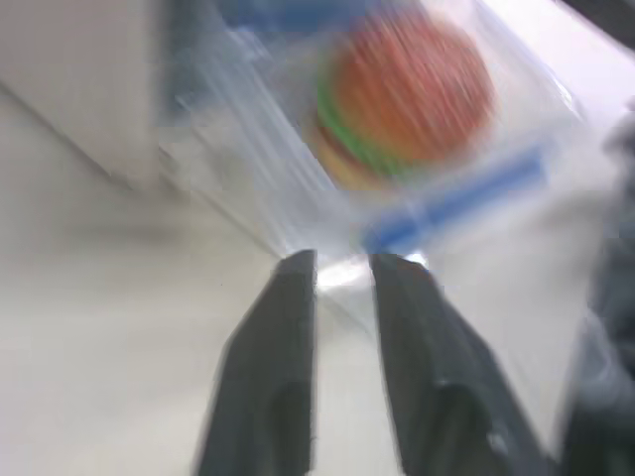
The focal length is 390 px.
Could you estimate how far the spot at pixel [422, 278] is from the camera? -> 7.7 centimeters.
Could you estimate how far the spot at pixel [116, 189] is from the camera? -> 21.6 centimeters.
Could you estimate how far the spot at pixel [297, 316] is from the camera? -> 6.9 centimeters.
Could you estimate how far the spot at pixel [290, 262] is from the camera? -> 8.6 centimeters.
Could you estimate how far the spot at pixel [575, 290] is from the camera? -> 27.4 centimeters.
